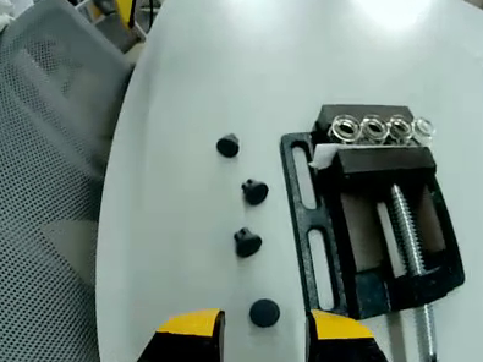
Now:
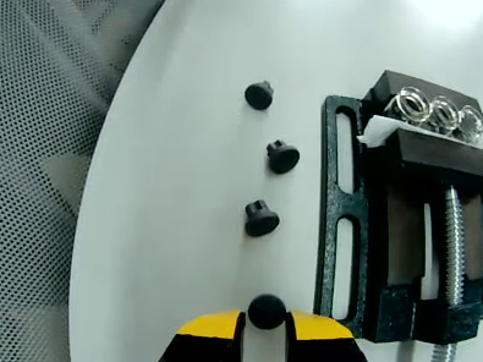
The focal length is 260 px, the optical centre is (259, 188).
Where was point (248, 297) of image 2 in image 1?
[247, 305]
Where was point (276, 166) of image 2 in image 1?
[252, 199]
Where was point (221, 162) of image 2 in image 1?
[207, 204]
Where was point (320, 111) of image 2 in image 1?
[279, 149]
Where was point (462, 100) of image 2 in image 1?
[392, 111]
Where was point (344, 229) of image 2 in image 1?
[314, 237]
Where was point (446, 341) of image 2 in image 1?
[418, 304]
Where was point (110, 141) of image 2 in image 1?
[111, 202]
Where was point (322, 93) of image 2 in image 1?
[278, 133]
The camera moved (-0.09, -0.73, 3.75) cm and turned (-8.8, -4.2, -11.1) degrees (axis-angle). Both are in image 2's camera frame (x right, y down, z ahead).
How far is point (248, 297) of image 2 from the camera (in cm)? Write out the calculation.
Same point in image 1: (247, 305)
Lens distortion: too large to triangulate
Depth by eye ~ 13.0 cm
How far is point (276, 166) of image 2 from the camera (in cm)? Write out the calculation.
Same point in image 1: (252, 199)
Lens distortion: small
With the camera's turn undone = (252, 199) rotated by (8.8, 4.2, 11.1) degrees = (273, 159)
Disparity in y = 159 - 166 = -7 px, too small to triangulate
Depth by eye ~ 14.5 cm
